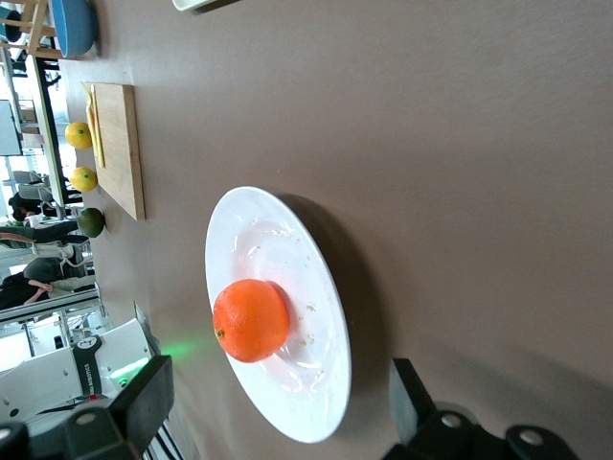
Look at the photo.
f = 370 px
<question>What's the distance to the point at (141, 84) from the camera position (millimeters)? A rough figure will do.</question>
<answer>577 mm</answer>
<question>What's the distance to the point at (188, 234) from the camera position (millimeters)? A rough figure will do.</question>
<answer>531 mm</answer>
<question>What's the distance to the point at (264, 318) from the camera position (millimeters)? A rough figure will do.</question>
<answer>319 mm</answer>
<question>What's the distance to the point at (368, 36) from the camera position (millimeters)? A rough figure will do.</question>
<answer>229 mm</answer>
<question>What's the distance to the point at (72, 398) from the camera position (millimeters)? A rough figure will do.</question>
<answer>741 mm</answer>
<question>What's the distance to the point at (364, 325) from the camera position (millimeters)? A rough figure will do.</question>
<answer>277 mm</answer>
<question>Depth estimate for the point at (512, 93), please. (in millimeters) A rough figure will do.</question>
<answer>171 mm</answer>
